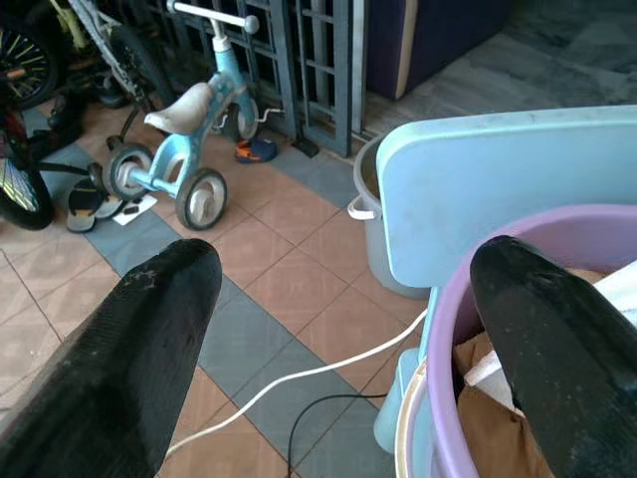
- Tell me how far it is between the point at 197,312 and the point at 198,422. Report lengths in centimeters. Just the number.
= 84.5
- Is the point at 197,312 nearer the camera than the point at 145,186, or is it the reverse?
= point at 197,312
- How far are the point at 263,177 and the point at 226,175 from each other? Report lengths in centimeters. Just the number.
= 11.8
- hey which is further back, the point at 304,409 or the point at 263,177
= point at 263,177
